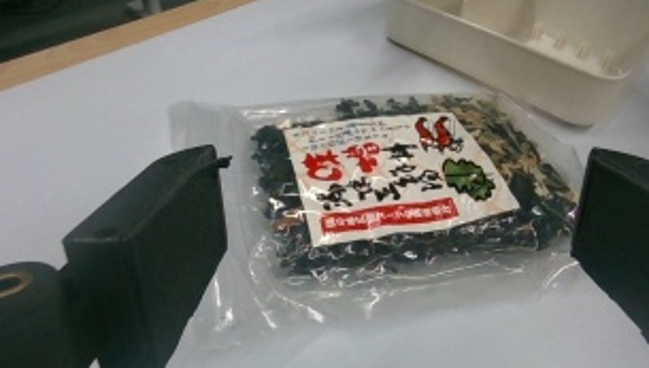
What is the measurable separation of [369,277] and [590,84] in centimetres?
22.9

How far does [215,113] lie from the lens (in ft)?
1.096

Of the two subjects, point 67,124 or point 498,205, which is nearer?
point 498,205

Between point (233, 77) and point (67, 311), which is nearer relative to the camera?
point (67, 311)

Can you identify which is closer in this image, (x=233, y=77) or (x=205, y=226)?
(x=205, y=226)

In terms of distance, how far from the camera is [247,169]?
0.934 feet

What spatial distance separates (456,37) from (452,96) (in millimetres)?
63

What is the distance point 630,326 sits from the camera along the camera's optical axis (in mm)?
229

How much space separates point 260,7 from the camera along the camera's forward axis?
0.483 metres

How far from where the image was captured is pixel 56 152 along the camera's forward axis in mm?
310

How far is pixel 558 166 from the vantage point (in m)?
0.292

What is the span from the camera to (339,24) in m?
0.464

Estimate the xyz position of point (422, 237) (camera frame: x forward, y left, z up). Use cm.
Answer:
(24.6, -5.4, -2.9)

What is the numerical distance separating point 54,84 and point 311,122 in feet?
0.663

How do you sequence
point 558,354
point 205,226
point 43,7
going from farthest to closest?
1. point 43,7
2. point 558,354
3. point 205,226

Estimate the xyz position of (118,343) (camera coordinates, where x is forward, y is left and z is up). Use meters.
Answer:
(0.075, 0.032, -0.025)

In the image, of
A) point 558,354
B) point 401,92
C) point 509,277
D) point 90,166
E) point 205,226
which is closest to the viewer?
point 205,226

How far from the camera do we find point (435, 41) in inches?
15.64

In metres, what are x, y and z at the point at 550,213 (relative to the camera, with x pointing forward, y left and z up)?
(0.255, -0.131, -0.017)

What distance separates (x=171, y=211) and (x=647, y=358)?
248mm

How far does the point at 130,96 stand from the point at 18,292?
0.316 m

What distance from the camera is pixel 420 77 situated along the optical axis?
0.398 meters

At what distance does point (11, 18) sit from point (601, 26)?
6.605ft
